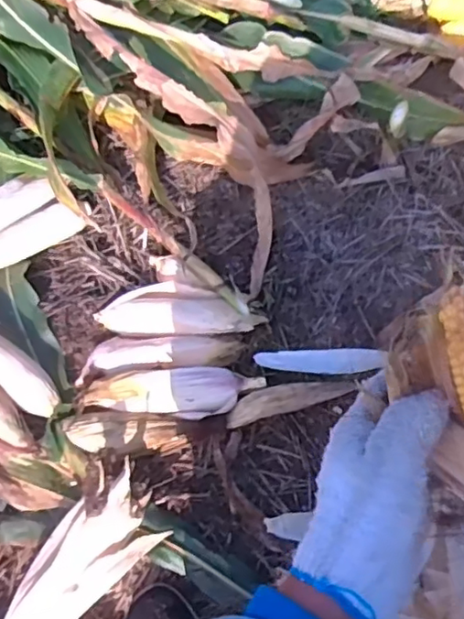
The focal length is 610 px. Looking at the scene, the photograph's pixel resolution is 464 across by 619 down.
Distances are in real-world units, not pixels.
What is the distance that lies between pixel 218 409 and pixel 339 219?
399mm

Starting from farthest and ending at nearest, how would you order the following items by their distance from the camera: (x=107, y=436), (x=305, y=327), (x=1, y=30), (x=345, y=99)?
(x=1, y=30), (x=345, y=99), (x=305, y=327), (x=107, y=436)

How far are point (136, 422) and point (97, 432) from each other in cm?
5.7

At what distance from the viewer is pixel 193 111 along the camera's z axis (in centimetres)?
99.5

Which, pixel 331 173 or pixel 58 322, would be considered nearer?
pixel 58 322

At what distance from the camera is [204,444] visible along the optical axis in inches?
34.16

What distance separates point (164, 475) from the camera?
84.9 cm

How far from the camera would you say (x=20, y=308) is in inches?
38.13

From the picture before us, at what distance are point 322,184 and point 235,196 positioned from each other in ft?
0.523

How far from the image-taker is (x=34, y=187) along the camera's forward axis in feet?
3.595

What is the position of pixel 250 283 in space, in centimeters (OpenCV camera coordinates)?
(2.8, -4.0, 94.5)

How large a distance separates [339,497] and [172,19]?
1096 mm

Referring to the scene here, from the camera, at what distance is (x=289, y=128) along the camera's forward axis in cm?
118.6

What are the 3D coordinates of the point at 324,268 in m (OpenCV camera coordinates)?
(0.147, -0.064, 0.975)

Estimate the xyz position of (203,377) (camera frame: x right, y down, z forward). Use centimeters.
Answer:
(-4.1, 9.8, 86.4)

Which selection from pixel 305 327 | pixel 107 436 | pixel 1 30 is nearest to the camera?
pixel 107 436

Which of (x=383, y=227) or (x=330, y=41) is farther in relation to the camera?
(x=330, y=41)

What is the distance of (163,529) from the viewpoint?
0.777m

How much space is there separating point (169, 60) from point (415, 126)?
1.548 feet

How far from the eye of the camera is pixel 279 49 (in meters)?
1.112

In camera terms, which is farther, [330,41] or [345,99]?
[330,41]

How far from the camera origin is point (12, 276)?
0.996 metres

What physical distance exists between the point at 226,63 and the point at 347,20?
257 millimetres
